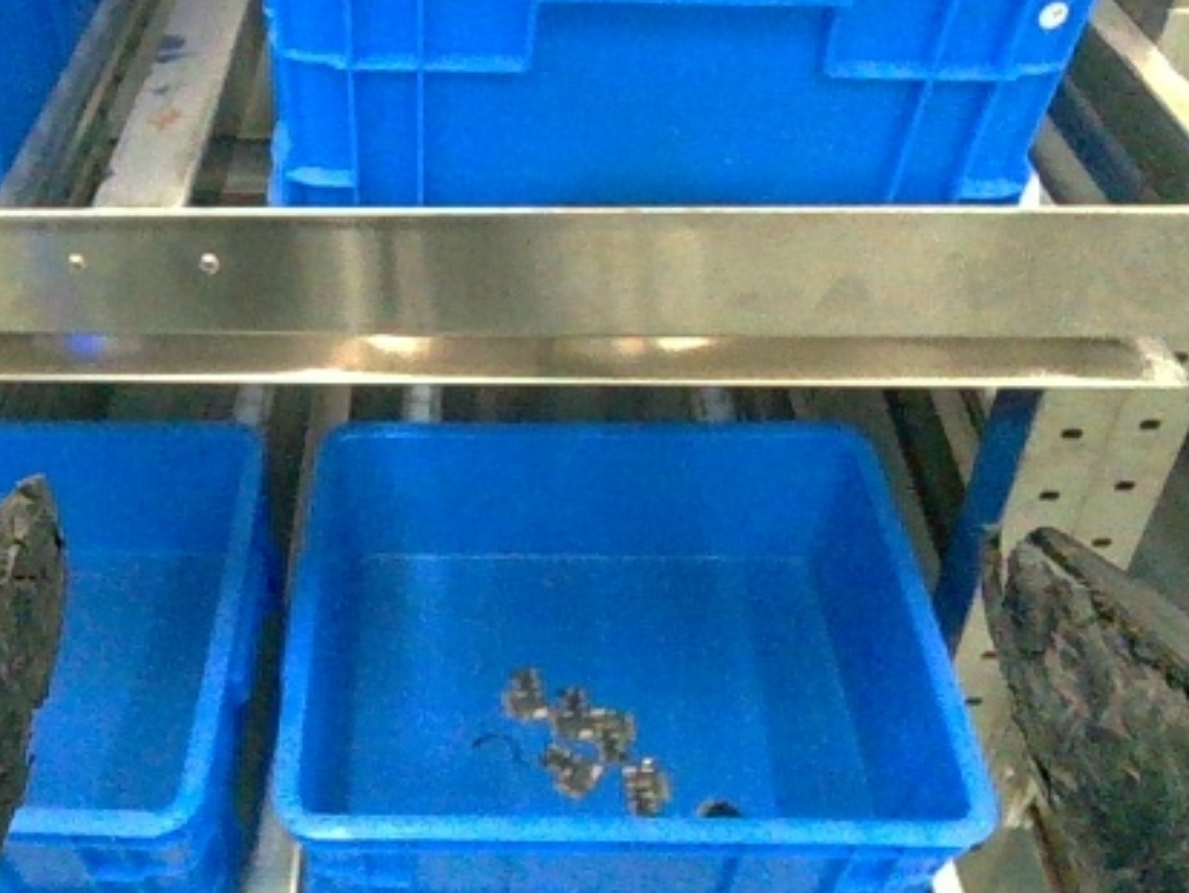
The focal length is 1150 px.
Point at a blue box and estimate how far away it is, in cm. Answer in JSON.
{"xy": [712, 577], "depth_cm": 89.5}
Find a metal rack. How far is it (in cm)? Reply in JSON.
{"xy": [1092, 303], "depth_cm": 45.0}
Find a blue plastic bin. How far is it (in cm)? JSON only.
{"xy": [836, 15], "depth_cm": 41.8}
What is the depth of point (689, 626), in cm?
87.2
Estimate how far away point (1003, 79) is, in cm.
43.9
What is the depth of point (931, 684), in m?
0.724
